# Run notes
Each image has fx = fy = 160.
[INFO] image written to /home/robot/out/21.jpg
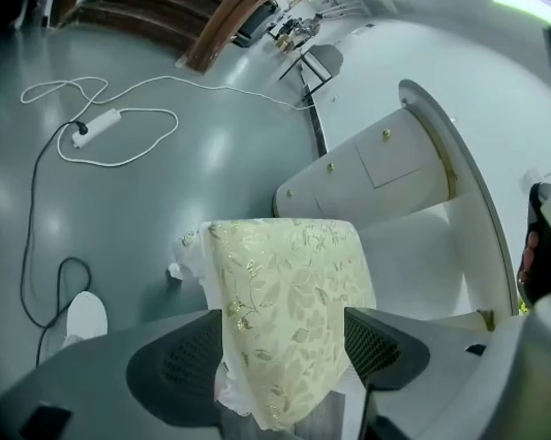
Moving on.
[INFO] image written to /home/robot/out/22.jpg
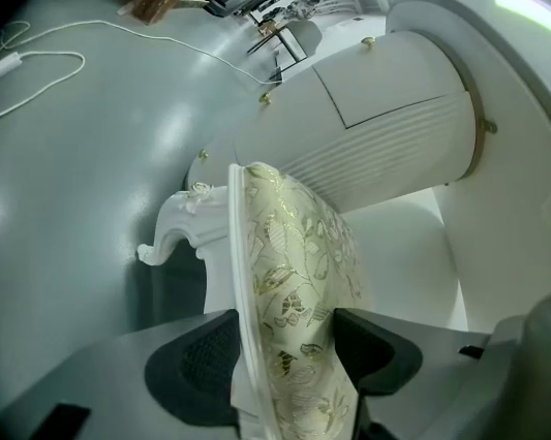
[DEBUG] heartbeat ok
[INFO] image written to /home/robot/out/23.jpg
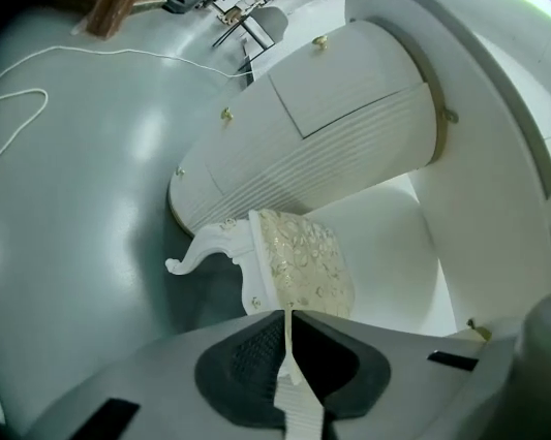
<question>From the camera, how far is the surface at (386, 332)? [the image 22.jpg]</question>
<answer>I'd estimate 4.5 cm.</answer>
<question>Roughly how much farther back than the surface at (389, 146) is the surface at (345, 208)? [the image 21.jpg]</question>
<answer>Estimated 15.0 cm.</answer>
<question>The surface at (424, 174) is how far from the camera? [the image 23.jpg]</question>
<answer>Estimated at 34.4 cm.</answer>
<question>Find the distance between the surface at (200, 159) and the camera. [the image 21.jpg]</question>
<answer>The surface at (200, 159) sits about 63.6 cm away.</answer>
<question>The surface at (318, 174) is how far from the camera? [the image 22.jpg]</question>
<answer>Its depth is about 26.4 cm.</answer>
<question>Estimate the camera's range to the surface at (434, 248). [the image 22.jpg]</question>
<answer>The surface at (434, 248) sits about 37.9 cm away.</answer>
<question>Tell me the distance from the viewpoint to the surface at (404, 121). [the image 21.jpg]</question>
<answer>It's 34.6 cm away.</answer>
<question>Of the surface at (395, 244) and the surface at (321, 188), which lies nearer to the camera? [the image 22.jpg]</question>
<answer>The surface at (321, 188) is nearer.</answer>
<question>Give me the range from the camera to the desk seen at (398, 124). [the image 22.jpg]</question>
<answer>17.1 cm.</answer>
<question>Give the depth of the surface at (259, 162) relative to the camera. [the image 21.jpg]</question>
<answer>Somewhere near 87.4 cm.</answer>
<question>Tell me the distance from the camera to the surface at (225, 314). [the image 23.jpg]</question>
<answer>Roughly 47.5 cm.</answer>
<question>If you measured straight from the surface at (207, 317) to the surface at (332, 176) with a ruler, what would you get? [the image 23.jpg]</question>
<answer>Around 53.5 cm, point to point.</answer>
